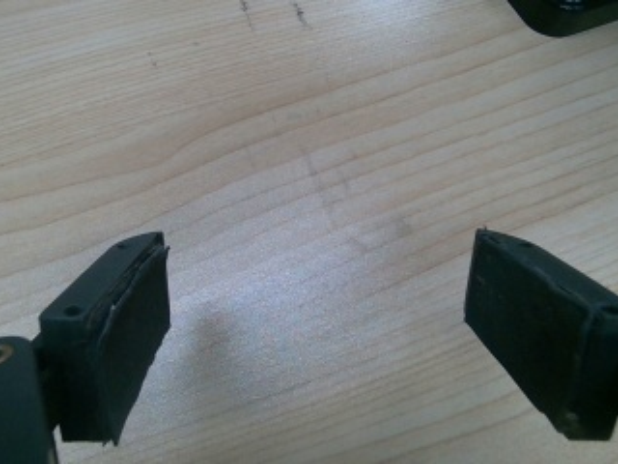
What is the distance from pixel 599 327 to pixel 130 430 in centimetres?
11.4

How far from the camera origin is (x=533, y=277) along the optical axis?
78mm

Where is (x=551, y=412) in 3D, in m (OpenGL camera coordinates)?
(0.042, -0.031, -0.076)

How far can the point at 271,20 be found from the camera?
0.173 metres

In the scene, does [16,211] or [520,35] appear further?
[520,35]

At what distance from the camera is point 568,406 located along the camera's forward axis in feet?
0.238

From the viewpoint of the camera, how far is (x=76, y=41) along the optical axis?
6.47 inches

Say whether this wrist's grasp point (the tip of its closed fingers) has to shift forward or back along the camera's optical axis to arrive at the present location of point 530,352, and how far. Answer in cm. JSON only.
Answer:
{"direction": "back", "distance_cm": 3.3}

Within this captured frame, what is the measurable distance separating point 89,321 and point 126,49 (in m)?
0.141

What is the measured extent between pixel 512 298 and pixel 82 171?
13.8cm

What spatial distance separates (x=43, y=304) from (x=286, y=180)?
89mm

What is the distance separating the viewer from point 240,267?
0.440 feet

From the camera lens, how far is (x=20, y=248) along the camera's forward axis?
13.2 cm

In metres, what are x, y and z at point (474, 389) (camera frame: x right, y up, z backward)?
(0.047, -0.045, -0.125)

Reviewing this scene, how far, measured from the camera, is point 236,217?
5.52 inches

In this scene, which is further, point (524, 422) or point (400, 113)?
point (400, 113)

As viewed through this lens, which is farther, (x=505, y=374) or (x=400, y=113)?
(x=400, y=113)

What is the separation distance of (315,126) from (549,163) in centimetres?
8.3

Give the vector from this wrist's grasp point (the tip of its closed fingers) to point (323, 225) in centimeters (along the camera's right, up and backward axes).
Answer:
(0.4, 1.0, -2.7)

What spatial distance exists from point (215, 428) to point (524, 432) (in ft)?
0.284

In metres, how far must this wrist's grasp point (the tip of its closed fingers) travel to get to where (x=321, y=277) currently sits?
0.022

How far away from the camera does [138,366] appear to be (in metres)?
0.078

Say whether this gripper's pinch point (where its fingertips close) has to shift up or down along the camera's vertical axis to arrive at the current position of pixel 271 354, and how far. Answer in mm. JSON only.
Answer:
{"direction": "down", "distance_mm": 29}

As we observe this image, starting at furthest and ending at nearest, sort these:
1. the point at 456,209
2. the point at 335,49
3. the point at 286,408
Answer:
the point at 335,49, the point at 456,209, the point at 286,408

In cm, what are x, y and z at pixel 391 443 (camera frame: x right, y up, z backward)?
(2.2, -5.9, -11.8)

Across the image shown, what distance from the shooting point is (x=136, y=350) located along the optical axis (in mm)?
77

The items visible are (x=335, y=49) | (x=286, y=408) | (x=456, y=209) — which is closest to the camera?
(x=286, y=408)
